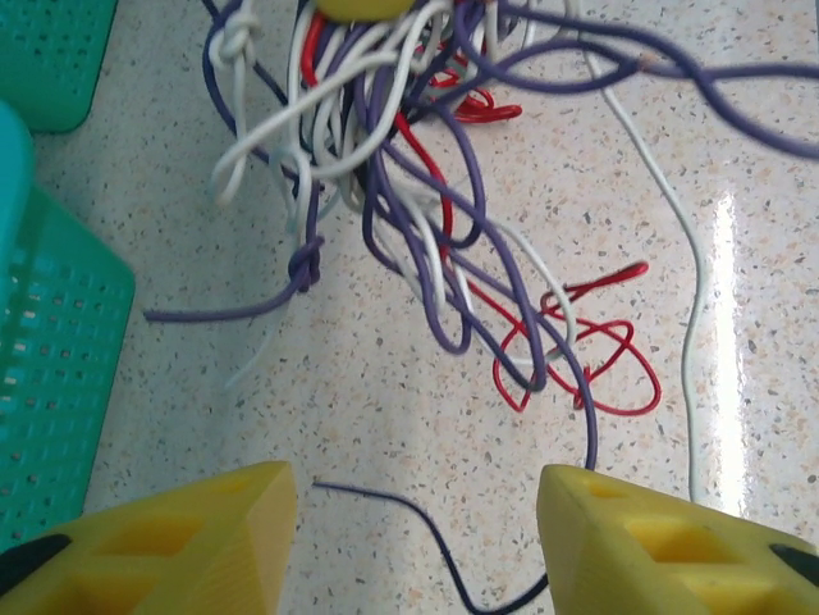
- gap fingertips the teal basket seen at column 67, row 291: 0.187 m
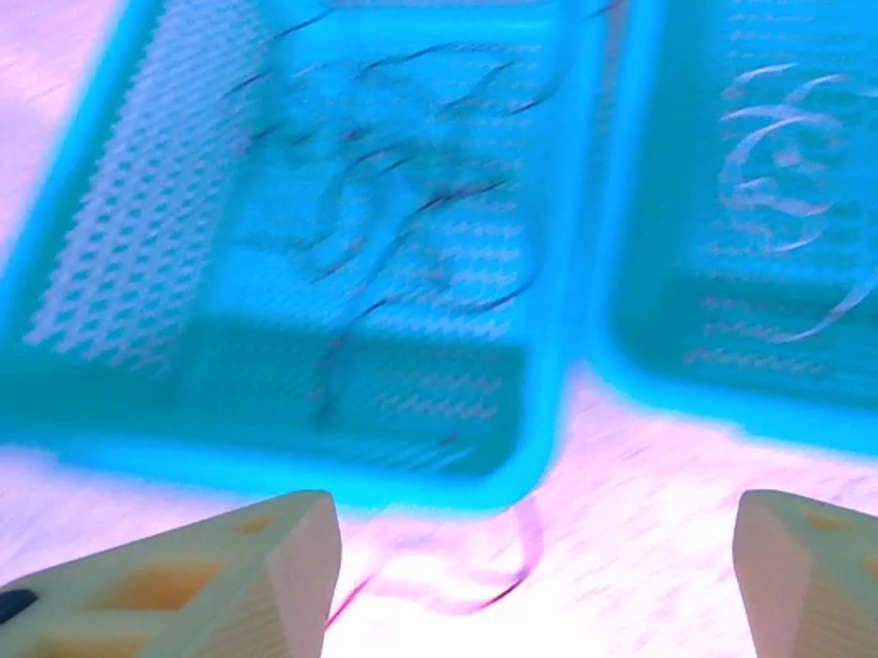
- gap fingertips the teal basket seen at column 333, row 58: 0.420 m
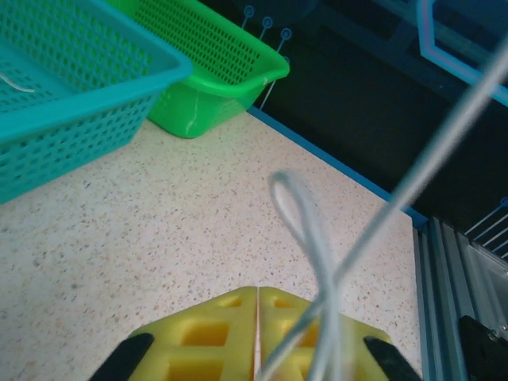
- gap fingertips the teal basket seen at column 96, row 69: 0.333 m
